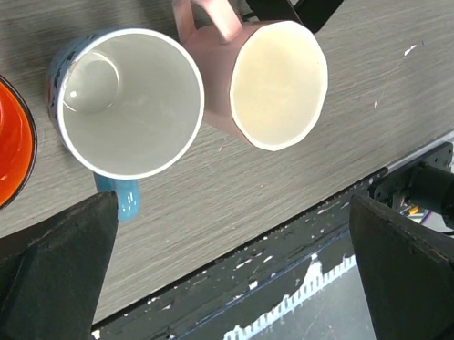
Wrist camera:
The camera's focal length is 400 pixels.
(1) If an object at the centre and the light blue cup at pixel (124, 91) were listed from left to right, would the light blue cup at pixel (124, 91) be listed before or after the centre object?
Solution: before
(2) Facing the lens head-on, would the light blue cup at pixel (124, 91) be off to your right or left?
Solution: right
